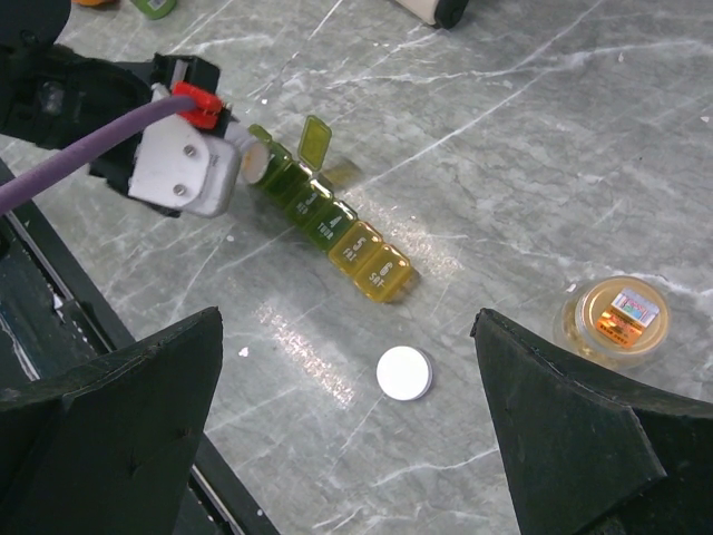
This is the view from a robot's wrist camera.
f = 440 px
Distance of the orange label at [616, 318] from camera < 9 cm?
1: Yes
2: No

2

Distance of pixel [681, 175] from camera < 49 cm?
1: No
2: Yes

2

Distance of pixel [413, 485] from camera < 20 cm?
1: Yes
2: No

2

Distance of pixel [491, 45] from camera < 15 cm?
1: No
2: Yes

1

